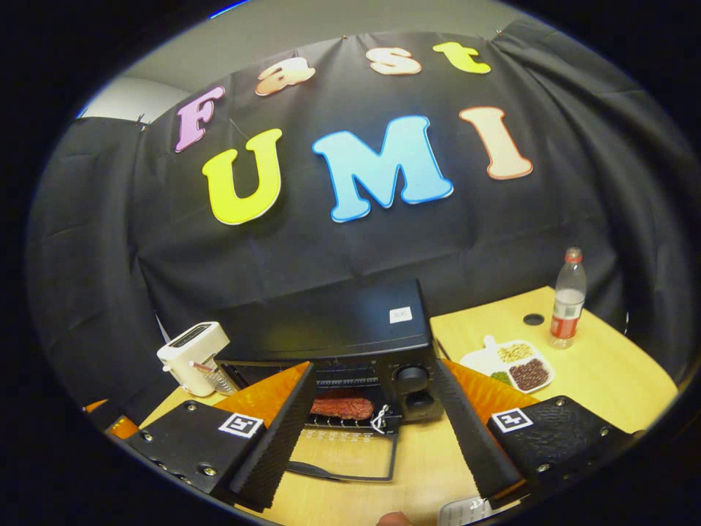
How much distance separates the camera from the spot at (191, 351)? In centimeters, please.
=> 43.8 cm from the camera.
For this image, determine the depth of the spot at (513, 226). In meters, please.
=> 0.565 m or so.
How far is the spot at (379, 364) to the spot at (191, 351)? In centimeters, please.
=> Somewhere around 48.6 cm.
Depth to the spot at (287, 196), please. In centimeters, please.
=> I'd say 67.9 cm.
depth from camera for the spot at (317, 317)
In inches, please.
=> Depth: 14.4 in.
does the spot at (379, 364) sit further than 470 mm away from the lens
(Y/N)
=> N
